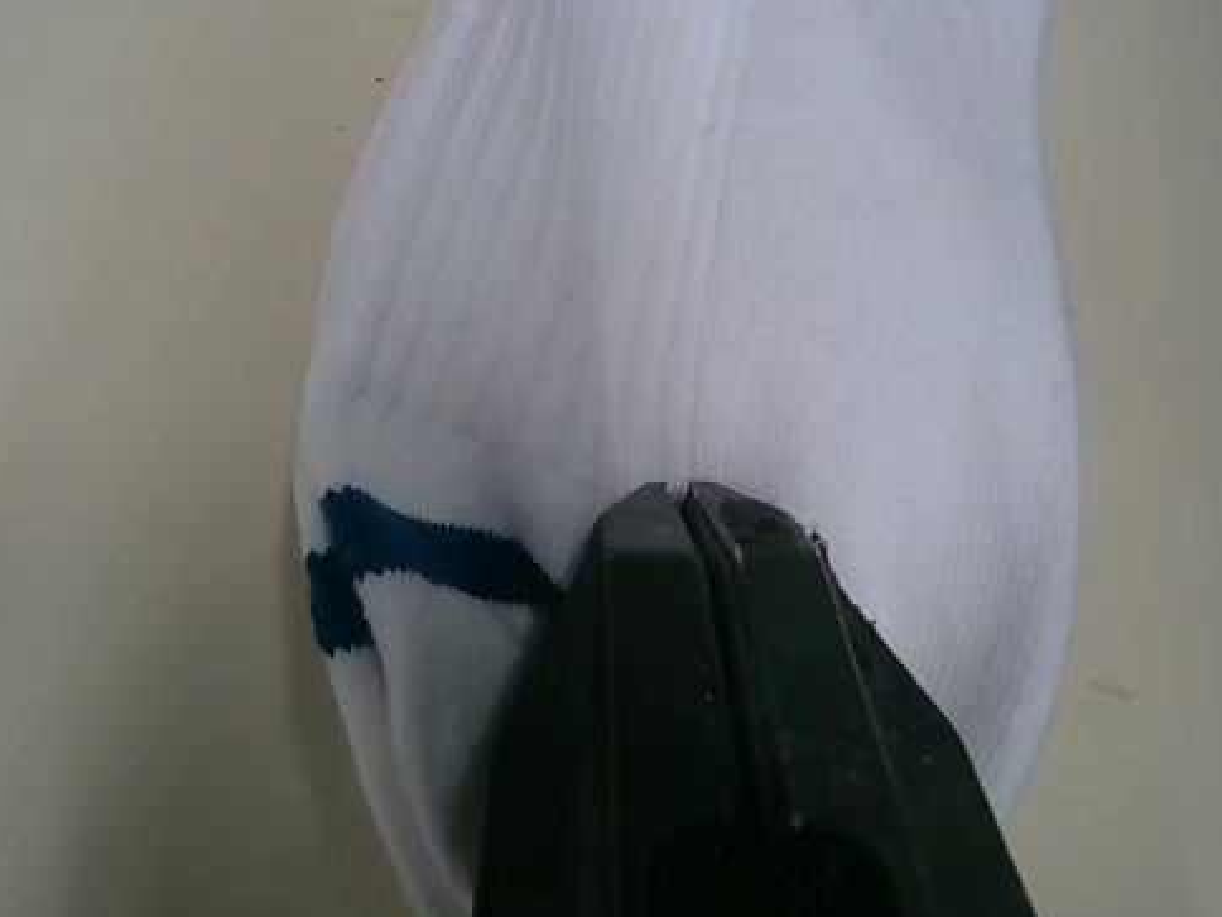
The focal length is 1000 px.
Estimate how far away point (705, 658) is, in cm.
6.5
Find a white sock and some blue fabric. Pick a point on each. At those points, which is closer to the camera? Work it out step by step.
White sock: at (698, 213), depth ~ 10.5 cm
Blue fabric: at (478, 562), depth ~ 8.5 cm
Depths: 8.5 < 10.5
Closer: blue fabric
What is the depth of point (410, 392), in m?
0.091
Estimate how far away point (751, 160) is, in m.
0.109
